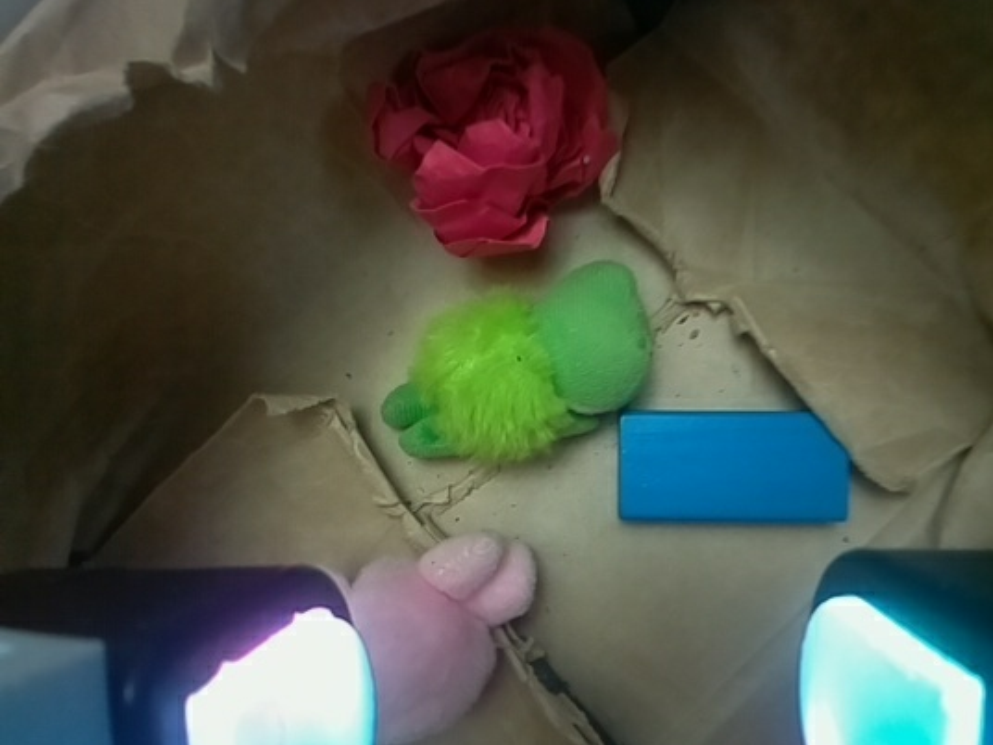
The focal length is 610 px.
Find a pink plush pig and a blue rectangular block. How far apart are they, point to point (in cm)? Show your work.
Pink plush pig: at (436, 634), depth ~ 13.0 cm
Blue rectangular block: at (730, 466), depth ~ 15.0 cm
Offset across the image ~ 7.6 cm
Depth offset = 15.0 - 13.0 = 2.0 cm
Total distance = sqrt(offset across the image**2 + depth offset**2) = sqrt(7.6**2 + 2.0**2) = 7.9 cm
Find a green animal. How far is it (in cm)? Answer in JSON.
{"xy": [527, 369], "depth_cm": 13.8}
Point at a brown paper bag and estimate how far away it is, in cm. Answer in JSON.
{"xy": [167, 308], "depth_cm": 14.5}
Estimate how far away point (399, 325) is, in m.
0.172
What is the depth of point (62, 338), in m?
0.126
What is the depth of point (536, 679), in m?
0.144
